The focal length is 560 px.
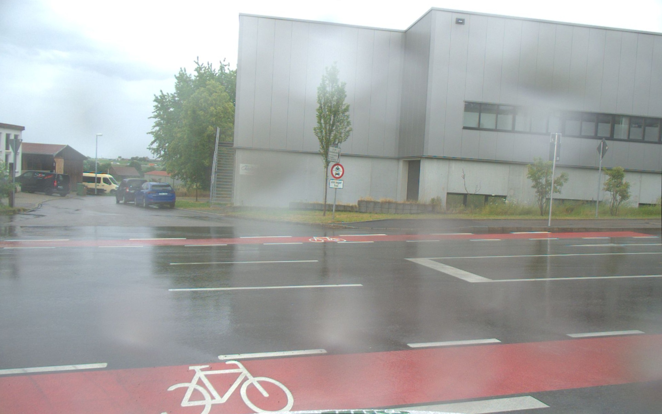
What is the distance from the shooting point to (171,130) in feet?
242

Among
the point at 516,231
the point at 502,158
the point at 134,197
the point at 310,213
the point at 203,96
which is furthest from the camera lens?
the point at 203,96

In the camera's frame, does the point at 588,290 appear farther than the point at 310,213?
No

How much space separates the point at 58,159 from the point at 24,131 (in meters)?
6.90

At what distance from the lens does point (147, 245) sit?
544 inches

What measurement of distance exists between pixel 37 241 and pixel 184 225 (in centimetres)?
622

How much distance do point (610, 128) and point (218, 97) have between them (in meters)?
41.1

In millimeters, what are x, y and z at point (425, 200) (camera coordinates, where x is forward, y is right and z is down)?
(29905, 4775, -159)

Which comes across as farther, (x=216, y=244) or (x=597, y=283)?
(x=216, y=244)

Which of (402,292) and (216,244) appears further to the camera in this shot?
(216,244)

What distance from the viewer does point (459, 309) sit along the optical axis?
295 inches

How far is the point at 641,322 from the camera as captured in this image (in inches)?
278

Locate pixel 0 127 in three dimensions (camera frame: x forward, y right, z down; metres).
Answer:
(45.45, -27.44, -5.89)

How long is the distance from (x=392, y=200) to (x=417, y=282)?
19.9m

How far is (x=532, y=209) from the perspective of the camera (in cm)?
2604

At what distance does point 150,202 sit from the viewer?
32.4m

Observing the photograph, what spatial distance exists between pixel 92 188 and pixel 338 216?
4862 centimetres

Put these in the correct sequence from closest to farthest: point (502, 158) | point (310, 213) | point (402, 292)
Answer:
1. point (402, 292)
2. point (310, 213)
3. point (502, 158)

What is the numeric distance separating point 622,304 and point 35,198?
1697 inches

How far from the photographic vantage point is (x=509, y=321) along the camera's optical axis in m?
6.96

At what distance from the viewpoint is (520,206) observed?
26.2 metres

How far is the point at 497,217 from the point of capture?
73.5 feet

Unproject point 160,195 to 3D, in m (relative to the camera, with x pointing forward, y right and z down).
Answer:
(32.38, -10.23, -0.44)
